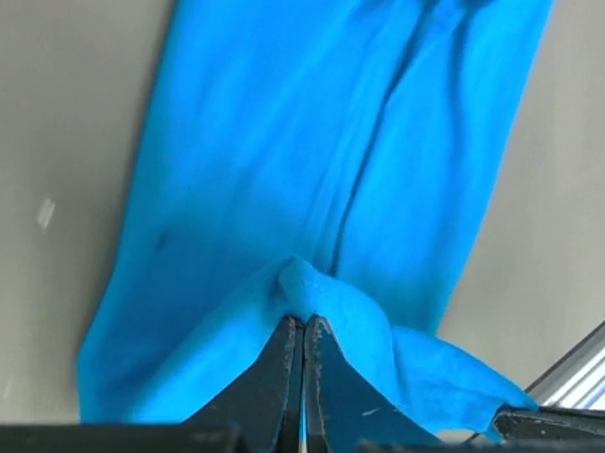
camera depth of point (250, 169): 242 mm
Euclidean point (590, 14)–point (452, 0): 166 mm
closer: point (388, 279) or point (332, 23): Point (332, 23)
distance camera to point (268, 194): 253 mm
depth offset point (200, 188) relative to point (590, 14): -152 mm
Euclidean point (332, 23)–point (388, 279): 144 mm
